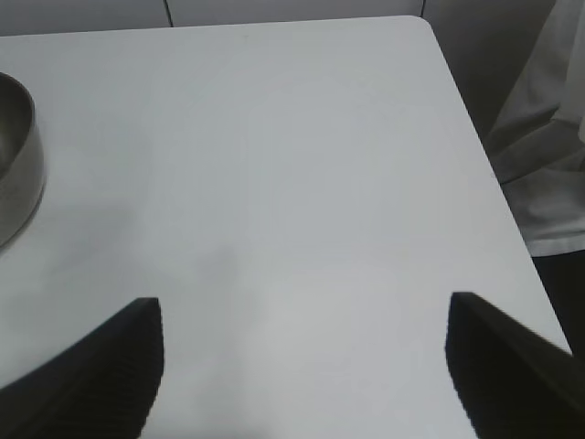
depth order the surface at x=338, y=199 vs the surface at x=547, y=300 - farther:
surface at x=338, y=199
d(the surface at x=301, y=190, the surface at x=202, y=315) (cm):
15
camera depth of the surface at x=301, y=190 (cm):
45
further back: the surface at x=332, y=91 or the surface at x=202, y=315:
surface at x=332, y=91
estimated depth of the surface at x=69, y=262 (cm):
38
